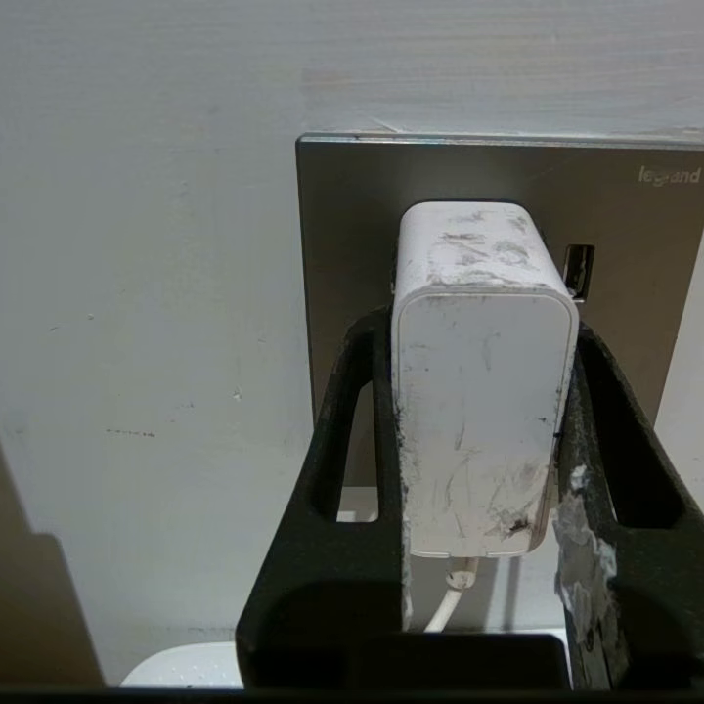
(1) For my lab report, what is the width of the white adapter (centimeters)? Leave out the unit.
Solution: 2.9
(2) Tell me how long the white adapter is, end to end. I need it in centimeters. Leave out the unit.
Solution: 6.9
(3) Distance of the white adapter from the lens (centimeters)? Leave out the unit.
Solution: 9.9
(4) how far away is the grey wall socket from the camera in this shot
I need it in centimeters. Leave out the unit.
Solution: 13.5
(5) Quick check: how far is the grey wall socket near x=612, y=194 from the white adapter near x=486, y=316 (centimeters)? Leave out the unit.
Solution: 5.4
